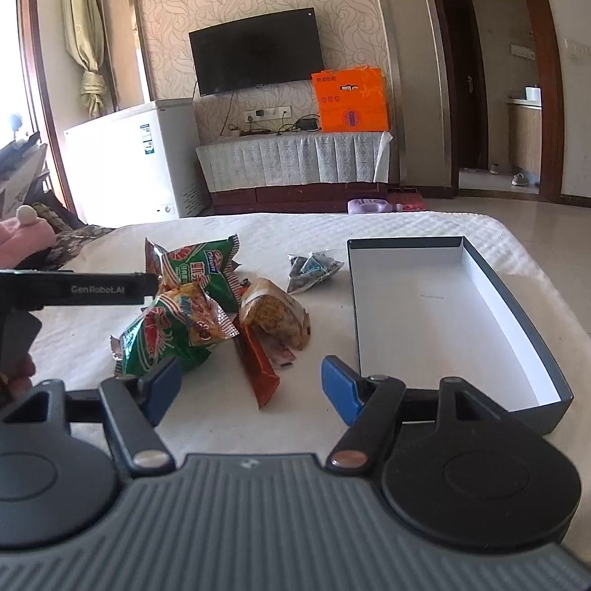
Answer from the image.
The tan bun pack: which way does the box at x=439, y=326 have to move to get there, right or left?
left
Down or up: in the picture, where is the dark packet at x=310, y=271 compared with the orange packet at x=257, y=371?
up
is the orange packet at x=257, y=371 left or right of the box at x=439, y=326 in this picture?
left
